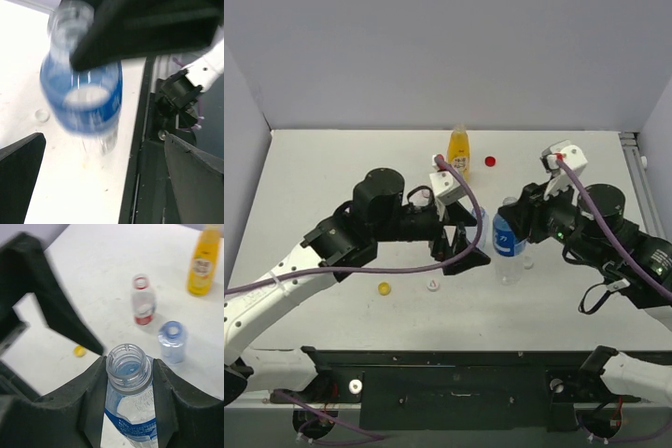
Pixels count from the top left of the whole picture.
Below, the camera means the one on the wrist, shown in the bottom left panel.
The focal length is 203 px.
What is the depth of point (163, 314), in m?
0.57
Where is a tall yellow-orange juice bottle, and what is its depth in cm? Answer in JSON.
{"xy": [202, 263], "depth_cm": 46.4}
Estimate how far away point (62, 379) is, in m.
0.55
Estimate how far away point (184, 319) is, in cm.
55.3
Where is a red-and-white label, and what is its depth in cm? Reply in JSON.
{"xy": [143, 304], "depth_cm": 46.6}
